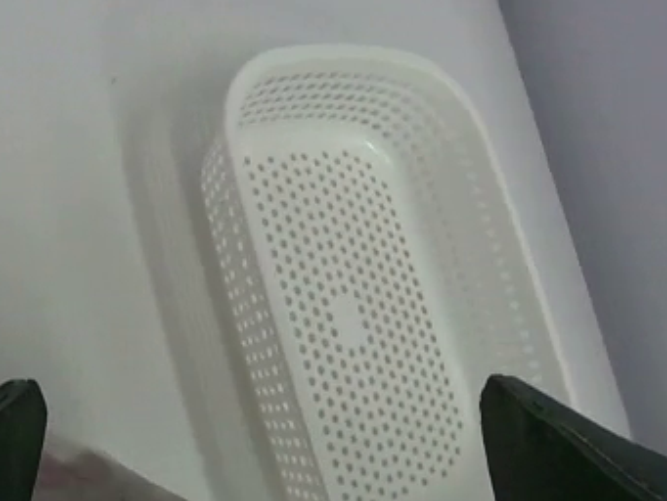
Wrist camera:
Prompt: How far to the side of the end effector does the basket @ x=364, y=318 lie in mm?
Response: Right: 80 millimetres

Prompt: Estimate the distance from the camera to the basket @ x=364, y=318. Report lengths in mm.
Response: 579 millimetres

